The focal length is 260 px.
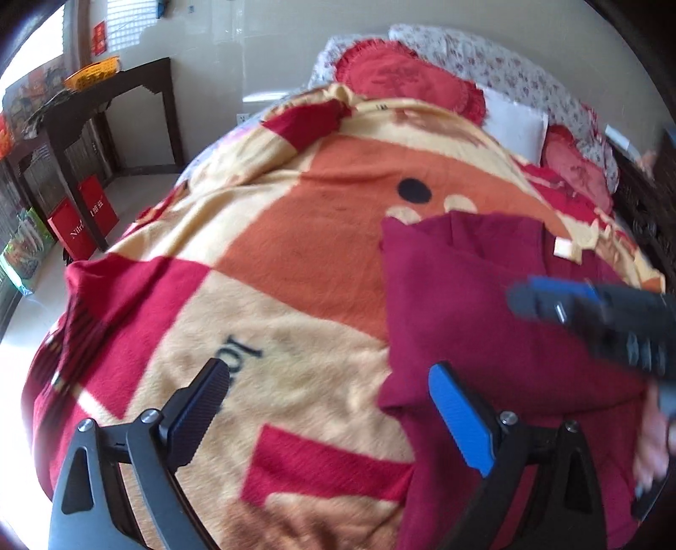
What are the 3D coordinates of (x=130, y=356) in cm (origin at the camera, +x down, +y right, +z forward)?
(4.4, -12.8, 12.9)

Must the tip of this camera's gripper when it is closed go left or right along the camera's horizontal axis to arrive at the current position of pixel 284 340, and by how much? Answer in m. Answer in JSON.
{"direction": "left", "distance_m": 0.026}

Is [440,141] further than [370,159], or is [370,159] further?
[440,141]

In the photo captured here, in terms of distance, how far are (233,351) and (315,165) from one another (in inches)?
7.89

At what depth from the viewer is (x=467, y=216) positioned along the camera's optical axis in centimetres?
20.9

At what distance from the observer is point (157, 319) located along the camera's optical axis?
15.0 centimetres

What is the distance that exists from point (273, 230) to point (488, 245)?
192mm

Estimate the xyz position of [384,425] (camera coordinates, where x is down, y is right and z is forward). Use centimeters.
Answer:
(8.2, 3.5, 13.9)

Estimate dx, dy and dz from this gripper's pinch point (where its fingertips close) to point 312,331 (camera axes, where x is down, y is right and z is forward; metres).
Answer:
(-0.008, -0.009, 0.033)

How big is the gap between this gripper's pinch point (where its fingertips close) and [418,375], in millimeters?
54

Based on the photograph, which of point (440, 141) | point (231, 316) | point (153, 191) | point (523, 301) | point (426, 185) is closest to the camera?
point (523, 301)

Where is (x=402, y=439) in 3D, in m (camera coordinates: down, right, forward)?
(0.091, 0.046, 0.134)

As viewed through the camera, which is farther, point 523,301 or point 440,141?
point 440,141

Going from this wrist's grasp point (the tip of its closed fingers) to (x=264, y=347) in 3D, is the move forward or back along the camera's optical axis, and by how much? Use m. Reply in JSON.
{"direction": "forward", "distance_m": 0.022}

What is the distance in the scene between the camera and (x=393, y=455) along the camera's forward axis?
0.128 meters

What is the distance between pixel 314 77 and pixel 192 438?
3.225ft

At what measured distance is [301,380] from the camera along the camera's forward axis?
14.7cm

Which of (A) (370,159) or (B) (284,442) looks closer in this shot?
(B) (284,442)

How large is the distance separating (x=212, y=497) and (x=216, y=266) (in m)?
0.154

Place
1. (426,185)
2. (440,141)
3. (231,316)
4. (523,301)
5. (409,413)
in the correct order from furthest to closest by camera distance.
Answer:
1. (440,141)
2. (426,185)
3. (231,316)
4. (409,413)
5. (523,301)

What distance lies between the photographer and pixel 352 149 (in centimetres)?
26.0

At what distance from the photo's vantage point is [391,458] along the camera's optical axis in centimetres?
12.7

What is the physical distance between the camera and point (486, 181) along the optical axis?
240 millimetres

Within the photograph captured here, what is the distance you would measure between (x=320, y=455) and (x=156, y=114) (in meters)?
1.844

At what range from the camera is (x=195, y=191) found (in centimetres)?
26.6

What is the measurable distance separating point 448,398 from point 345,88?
50.5 cm

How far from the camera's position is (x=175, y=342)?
0.464ft
